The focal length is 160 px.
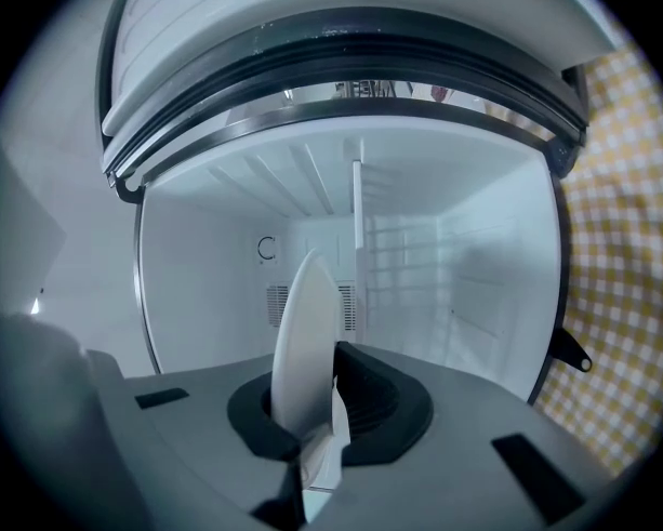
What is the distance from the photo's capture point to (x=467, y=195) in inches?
6.46

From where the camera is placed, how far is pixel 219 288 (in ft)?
0.779

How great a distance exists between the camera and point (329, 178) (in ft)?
0.501

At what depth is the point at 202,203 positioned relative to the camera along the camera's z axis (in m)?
0.177

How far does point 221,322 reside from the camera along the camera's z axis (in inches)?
9.30

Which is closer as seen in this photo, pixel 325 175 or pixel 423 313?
pixel 325 175

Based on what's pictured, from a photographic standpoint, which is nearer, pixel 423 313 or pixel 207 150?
pixel 207 150

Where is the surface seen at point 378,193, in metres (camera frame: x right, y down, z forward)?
(0.056, -0.088, 0.185)

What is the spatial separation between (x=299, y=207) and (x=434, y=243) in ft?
0.793

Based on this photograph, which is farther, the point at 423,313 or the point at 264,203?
the point at 423,313

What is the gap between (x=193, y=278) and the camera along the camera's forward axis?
19.0 cm

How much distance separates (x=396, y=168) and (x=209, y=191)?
0.647 feet

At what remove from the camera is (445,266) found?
10.05 inches

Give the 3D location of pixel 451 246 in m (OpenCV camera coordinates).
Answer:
(0.200, -0.032, 0.236)

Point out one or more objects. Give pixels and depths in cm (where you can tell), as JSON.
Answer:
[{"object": "white-walled open fridge", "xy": [463, 278], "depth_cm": 20.9}, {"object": "thin white round plate", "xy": [304, 310]}]

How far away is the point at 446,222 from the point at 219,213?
376mm

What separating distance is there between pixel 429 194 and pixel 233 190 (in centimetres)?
23.5

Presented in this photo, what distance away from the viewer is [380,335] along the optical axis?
0.293 m
